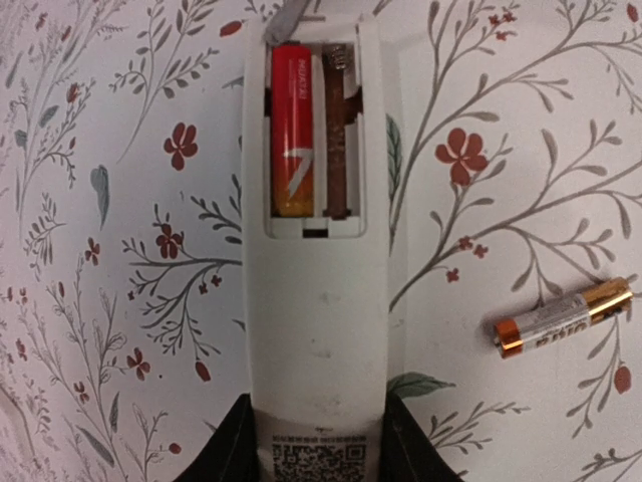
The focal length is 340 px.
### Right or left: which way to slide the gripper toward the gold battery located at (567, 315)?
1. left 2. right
2. right

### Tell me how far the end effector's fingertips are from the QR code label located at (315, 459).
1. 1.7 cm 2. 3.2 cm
1. 1.7 cm

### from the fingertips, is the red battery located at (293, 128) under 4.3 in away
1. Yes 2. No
1. Yes

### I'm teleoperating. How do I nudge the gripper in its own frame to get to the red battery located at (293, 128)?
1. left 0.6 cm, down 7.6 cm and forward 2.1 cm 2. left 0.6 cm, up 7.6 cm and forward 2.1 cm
2. left 0.6 cm, up 7.6 cm and forward 2.1 cm

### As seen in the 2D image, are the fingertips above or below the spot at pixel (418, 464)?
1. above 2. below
1. above

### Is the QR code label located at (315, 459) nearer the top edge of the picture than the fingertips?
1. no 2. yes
1. no

